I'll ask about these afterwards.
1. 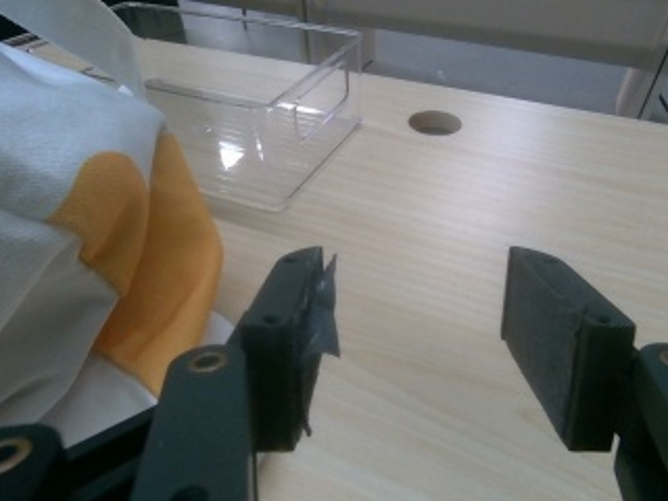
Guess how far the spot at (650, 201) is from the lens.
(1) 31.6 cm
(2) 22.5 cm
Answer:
1
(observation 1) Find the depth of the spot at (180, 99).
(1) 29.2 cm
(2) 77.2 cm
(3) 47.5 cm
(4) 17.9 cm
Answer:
1
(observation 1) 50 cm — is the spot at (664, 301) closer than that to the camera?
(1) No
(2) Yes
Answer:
2
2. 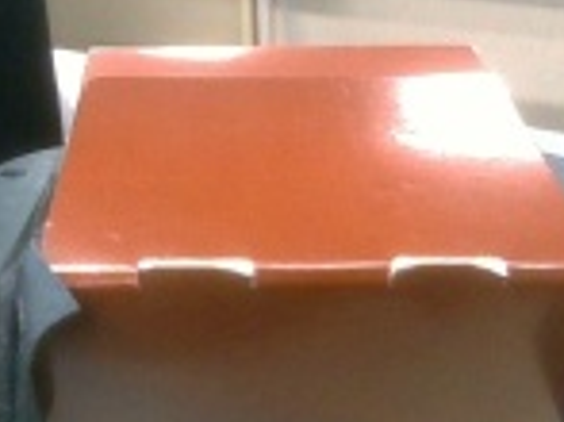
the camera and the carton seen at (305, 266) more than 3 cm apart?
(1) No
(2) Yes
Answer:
2
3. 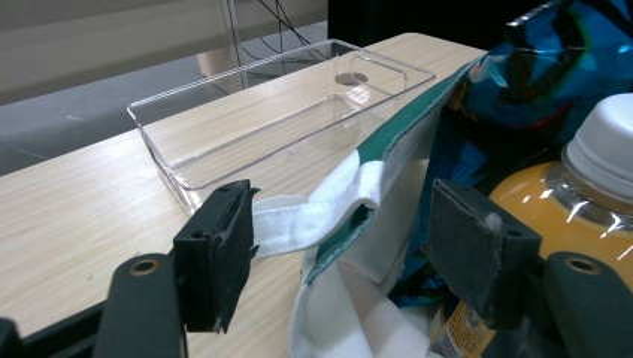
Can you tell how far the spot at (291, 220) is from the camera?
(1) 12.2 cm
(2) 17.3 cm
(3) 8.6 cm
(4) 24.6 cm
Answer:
1
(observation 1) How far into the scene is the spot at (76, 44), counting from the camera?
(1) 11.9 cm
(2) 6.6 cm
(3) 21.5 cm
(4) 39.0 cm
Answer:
3
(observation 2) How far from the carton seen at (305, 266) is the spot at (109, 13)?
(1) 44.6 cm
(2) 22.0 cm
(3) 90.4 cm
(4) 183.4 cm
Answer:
4
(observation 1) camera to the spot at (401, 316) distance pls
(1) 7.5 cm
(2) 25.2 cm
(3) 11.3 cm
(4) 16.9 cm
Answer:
2
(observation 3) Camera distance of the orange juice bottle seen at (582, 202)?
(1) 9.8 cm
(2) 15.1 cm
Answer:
1
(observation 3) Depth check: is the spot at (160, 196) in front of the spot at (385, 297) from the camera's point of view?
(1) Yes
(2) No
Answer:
2
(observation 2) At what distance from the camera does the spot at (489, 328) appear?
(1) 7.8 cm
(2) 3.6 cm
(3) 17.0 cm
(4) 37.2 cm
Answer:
1
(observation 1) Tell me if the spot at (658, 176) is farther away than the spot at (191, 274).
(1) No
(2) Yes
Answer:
2
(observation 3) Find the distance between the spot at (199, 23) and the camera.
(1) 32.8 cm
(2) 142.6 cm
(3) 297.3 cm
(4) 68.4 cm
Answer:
2
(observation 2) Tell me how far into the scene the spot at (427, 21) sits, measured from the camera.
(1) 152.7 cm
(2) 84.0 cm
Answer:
1
